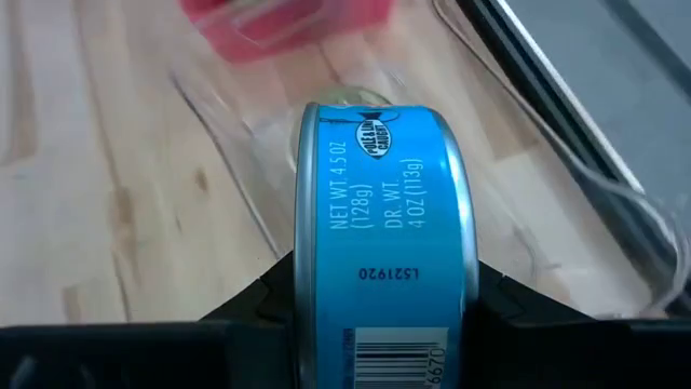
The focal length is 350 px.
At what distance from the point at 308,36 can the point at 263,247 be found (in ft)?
0.633

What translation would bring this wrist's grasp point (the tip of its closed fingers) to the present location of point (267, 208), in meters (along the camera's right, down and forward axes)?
(-0.071, -0.006, 0.172)

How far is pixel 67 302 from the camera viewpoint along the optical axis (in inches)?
10.57

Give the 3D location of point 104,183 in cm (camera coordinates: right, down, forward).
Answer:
(-20.4, -0.7, 29.8)

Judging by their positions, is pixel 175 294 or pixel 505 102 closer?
pixel 175 294

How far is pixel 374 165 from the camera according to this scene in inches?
2.71

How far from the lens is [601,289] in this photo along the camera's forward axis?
246 millimetres

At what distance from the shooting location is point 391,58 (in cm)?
31.6

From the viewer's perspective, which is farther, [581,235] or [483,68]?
[483,68]

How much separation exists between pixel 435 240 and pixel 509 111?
0.271 meters

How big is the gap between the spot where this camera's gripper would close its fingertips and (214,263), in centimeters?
19.9

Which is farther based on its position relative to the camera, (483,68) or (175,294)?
(483,68)

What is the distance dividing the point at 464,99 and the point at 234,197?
0.685 ft

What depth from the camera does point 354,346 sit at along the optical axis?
6.2 cm

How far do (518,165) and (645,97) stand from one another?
12.2 cm

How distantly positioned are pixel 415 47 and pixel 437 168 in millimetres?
284

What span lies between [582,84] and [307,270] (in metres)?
0.323

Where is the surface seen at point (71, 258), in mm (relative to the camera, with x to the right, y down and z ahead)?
(-217, 54, 279)

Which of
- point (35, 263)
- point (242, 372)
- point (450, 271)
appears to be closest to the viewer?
point (242, 372)

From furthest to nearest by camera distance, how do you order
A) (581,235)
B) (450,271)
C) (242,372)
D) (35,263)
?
(35,263)
(581,235)
(450,271)
(242,372)

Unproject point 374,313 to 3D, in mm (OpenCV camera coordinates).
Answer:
(5, 21, 61)

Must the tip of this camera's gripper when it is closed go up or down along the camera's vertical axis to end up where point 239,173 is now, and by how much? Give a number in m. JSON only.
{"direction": "up", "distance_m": 0.034}

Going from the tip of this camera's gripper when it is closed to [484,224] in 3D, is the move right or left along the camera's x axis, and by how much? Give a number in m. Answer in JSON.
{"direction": "right", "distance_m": 0.096}

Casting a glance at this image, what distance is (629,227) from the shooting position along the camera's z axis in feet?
0.817

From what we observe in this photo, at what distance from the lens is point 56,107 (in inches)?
12.78

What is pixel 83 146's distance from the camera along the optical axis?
310 millimetres

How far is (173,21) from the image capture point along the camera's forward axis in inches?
13.66
